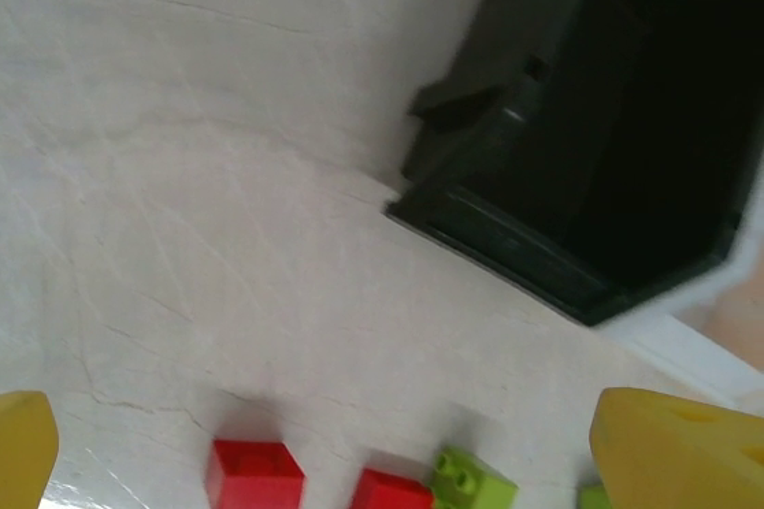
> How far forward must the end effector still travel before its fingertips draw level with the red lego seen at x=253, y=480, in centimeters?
~6 cm
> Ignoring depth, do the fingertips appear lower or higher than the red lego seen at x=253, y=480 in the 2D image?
higher
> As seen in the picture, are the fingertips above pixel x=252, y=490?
yes
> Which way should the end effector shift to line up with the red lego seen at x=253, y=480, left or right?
left
